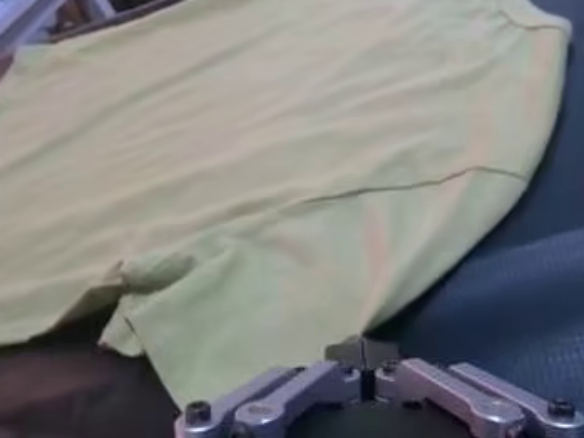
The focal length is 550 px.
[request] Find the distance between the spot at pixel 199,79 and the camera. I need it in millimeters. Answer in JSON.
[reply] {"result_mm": 484}
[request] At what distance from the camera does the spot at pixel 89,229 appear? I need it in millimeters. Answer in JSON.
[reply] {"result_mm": 378}
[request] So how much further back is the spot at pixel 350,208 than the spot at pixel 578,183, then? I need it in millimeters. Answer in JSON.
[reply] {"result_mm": 44}
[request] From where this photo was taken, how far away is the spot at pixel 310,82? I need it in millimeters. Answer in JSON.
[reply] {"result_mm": 406}
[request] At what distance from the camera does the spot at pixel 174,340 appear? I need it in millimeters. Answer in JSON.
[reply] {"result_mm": 275}
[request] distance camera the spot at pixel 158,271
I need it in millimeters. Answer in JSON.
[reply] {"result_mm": 313}
